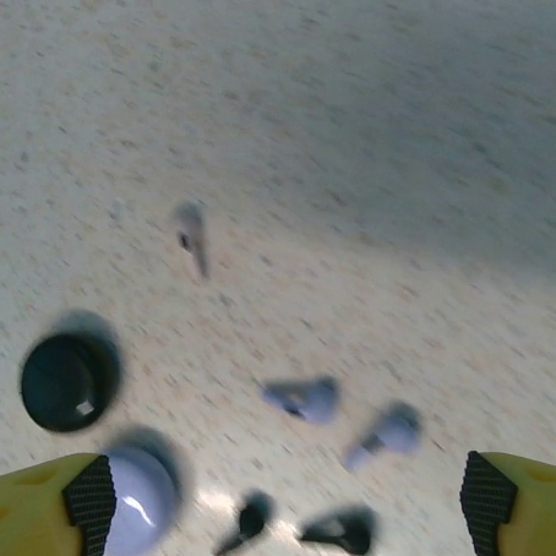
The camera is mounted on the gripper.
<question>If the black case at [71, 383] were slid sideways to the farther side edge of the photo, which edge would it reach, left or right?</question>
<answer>right</answer>
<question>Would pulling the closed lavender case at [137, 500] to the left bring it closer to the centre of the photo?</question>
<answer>no</answer>
